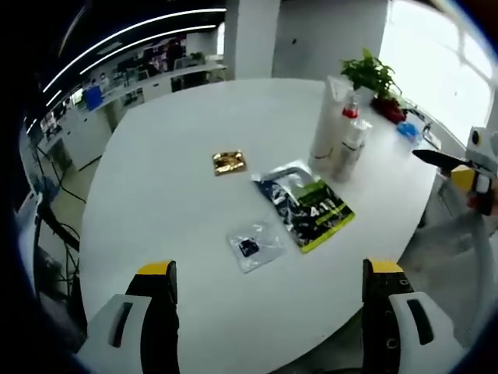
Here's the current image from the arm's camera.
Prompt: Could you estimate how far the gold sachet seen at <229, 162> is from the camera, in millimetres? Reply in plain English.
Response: Relative to the camera, the gold sachet seen at <229, 162> sits at a depth of 320 millimetres.

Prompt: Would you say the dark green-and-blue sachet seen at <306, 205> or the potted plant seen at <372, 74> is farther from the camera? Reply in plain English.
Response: Of the two, the dark green-and-blue sachet seen at <306, 205> and the potted plant seen at <372, 74>, the farther is the potted plant.

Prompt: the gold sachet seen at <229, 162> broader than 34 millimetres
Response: Yep.

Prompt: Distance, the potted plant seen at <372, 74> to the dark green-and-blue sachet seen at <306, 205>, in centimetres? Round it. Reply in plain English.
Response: The actual distance between the potted plant seen at <372, 74> and the dark green-and-blue sachet seen at <306, 205> is close to 95 centimetres.

